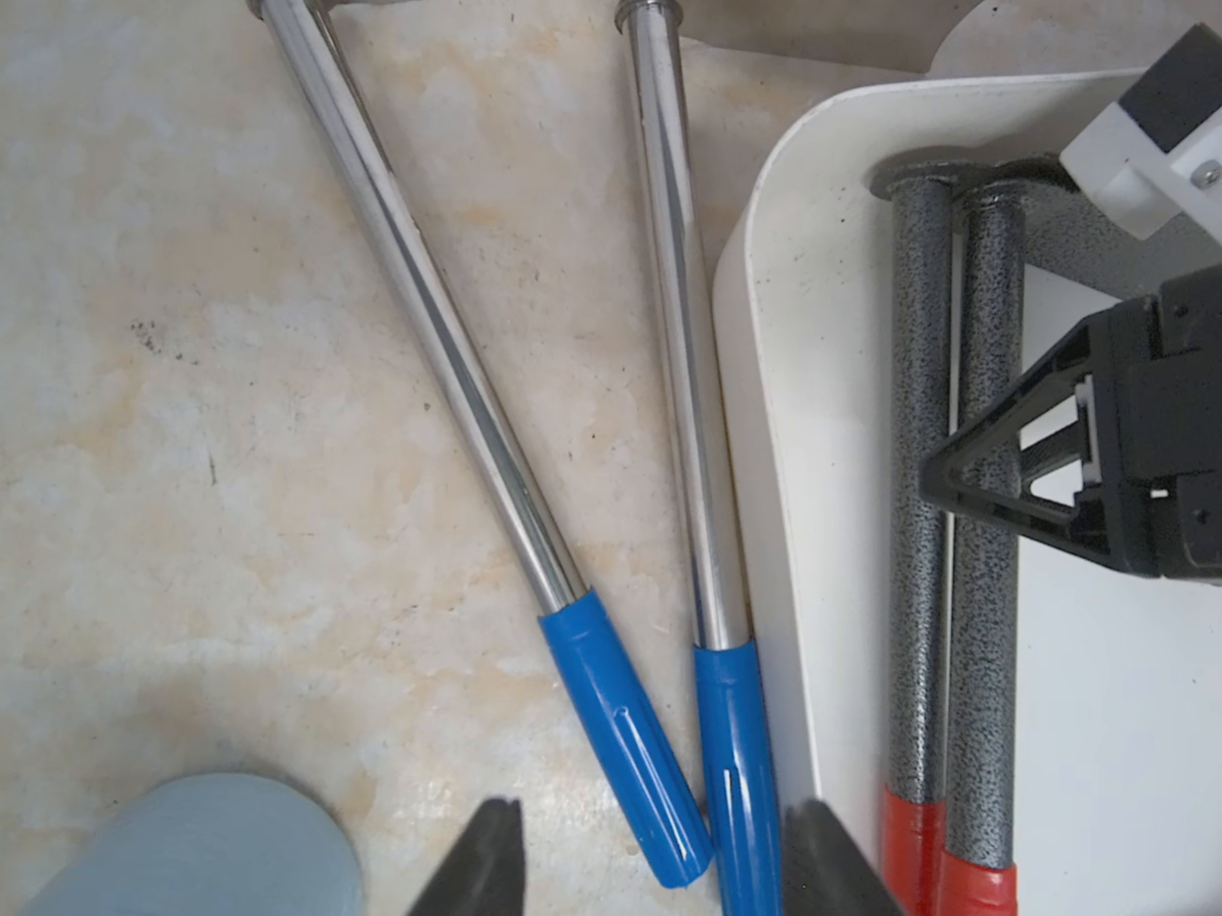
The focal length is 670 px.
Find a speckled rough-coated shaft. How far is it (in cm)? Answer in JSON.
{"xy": [921, 194], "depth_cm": 24.3}
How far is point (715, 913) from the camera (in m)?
0.28
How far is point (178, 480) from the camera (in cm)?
25.3
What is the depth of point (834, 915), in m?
0.07
